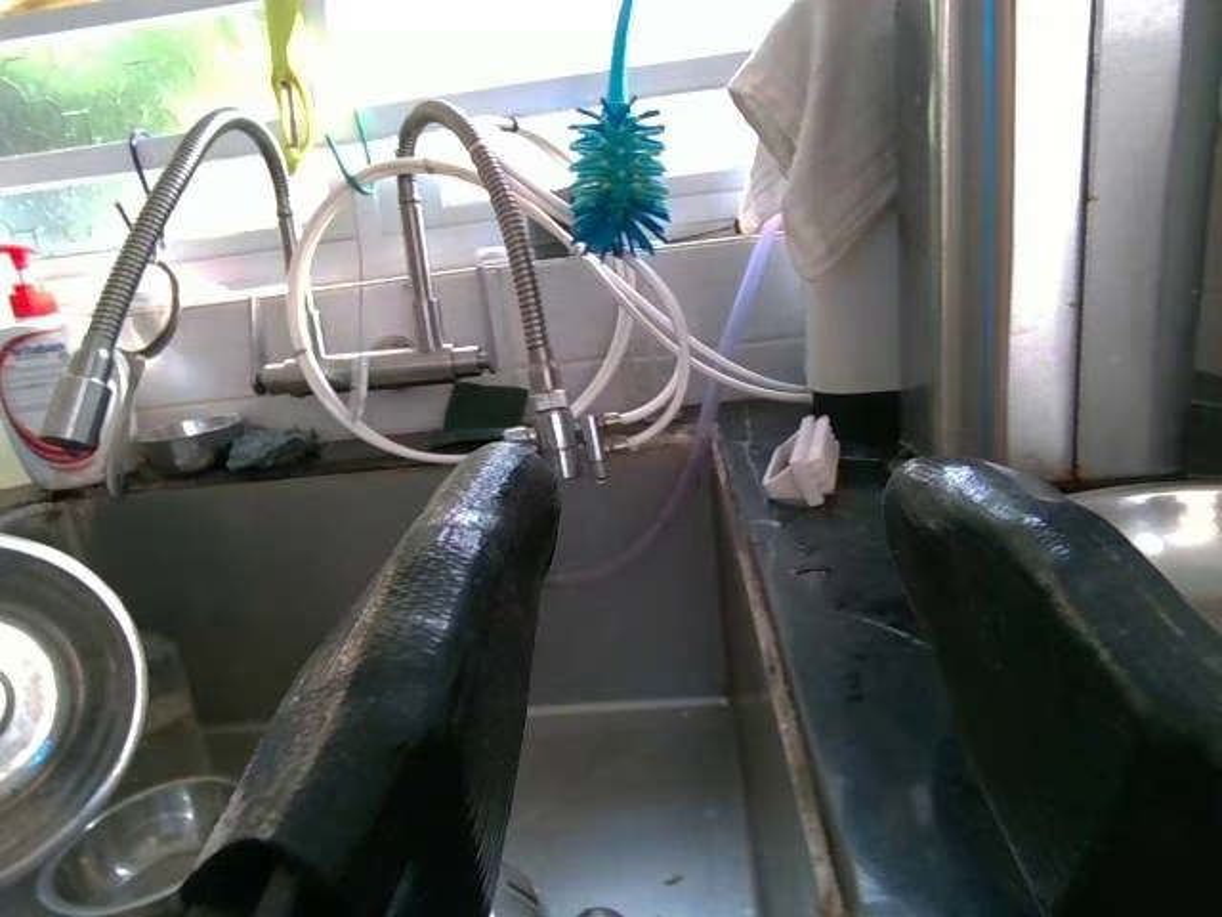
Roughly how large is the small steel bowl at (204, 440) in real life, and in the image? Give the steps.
Physical size ≈ 7.4 cm
Endpoints: (148, 460), (240, 429)
Size in the image = √((240 - 148)² + (460 - 429)²) = 97 px
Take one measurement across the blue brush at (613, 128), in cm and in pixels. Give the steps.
Physical size ≈ 4.8 cm
Endpoints: (576, 130), (662, 126)
Size in the image = √((662 - 576)² + (130 - 126)²) = 86 px
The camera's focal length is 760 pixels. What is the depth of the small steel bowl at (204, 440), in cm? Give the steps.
Distance = focal length × physical size / size in the image = 760 × 7.4 / 97 = 58.0 cm
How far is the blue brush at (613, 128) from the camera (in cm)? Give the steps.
Distance = focal length × physical size / size in the image = 760 × 4.8 / 86 = 42.4 cm
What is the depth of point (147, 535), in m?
0.586
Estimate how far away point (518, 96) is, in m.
0.567
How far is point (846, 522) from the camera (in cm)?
33.6
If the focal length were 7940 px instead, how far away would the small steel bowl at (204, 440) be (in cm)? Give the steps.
Distance = focal length × physical size / size in the image = 7940 × 7.4 / 97 = 605.7 cm
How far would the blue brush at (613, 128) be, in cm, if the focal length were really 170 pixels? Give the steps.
Distance = focal length × physical size / size in the image = 170 × 4.8 / 86 = 9.5 cm
